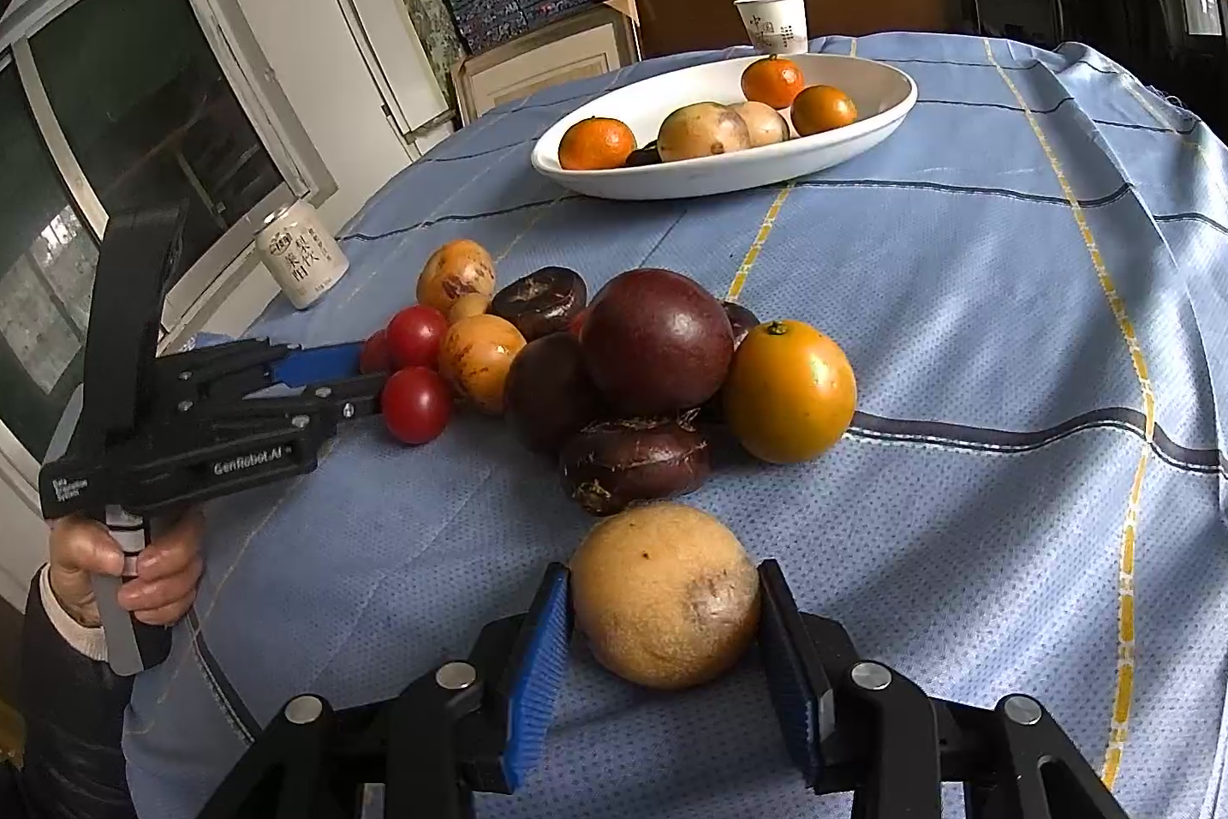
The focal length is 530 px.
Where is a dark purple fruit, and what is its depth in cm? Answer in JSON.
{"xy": [658, 337], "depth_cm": 12.3}
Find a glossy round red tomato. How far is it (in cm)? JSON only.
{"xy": [377, 349], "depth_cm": 21.0}
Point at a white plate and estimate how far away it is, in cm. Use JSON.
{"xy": [885, 93], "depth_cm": 26.8}
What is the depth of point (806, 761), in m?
0.07
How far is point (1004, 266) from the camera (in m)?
0.17
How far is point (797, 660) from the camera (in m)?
0.08
